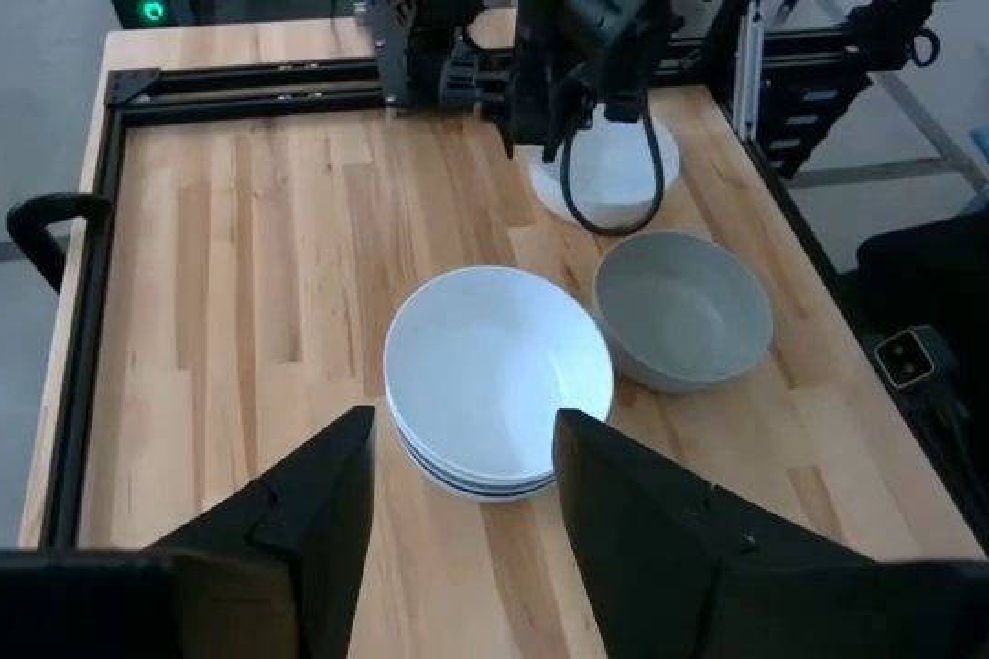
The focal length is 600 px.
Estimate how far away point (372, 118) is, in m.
0.717
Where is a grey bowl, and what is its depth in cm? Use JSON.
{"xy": [680, 299], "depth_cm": 59.2}
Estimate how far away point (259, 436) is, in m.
0.513
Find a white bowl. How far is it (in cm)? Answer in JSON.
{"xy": [497, 354], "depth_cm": 41.9}
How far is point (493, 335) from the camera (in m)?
0.424
